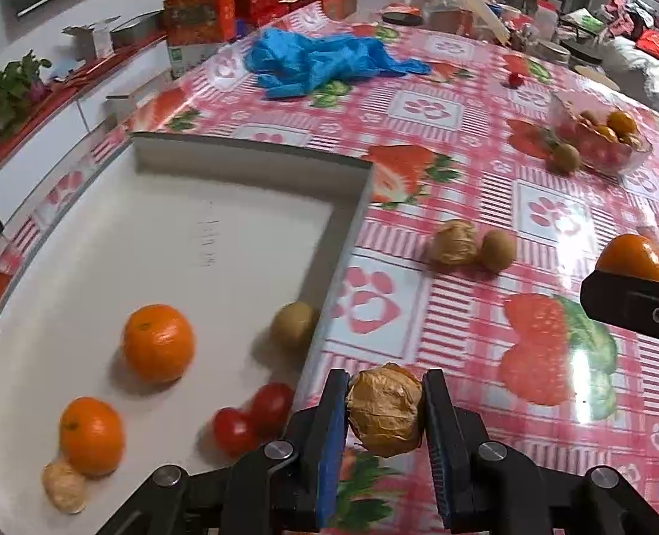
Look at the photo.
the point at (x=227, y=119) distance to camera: 0.340 m
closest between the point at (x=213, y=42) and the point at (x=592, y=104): the point at (x=592, y=104)
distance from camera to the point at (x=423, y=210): 0.253 m
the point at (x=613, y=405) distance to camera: 0.156 m
